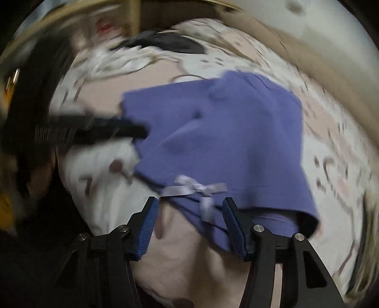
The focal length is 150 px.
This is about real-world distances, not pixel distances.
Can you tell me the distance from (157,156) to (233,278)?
0.16 m

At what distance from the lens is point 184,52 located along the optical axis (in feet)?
1.42

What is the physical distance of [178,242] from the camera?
0.434ft

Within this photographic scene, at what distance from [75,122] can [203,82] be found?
24.2 centimetres

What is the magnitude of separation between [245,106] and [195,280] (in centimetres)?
22.7

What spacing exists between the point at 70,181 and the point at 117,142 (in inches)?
3.54

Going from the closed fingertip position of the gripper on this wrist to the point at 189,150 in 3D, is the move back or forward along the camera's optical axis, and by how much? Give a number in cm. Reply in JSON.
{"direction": "forward", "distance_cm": 4.2}

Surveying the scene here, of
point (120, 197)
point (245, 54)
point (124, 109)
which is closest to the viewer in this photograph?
point (120, 197)

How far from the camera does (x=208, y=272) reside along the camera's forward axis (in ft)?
0.38

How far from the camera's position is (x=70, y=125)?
0.07 meters

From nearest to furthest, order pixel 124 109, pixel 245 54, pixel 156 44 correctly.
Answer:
pixel 124 109
pixel 156 44
pixel 245 54

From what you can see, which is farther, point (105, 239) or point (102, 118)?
point (102, 118)

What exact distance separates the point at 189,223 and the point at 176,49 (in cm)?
57.7

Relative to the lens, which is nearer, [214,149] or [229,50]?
[214,149]

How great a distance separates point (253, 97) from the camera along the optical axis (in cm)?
19.5

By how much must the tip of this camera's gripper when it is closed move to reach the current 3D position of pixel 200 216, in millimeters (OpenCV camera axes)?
(8, 17, 13)

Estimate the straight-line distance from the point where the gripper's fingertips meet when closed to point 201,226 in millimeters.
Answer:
31

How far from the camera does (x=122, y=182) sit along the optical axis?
0.519 feet

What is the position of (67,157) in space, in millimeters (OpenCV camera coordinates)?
(-186, -8, 163)

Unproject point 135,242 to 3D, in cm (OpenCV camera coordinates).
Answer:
(-2.9, 4.2, 6.5)

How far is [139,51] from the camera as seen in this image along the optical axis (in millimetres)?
303

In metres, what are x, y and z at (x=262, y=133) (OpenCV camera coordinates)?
(0.086, -0.036, 0.158)

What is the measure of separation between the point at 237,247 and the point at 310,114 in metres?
0.46

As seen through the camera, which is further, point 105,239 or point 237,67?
point 237,67

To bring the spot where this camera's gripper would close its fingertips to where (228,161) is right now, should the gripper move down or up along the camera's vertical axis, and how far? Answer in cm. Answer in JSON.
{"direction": "up", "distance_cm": 3.9}

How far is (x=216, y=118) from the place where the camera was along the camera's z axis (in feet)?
0.63

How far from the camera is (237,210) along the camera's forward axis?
92 mm
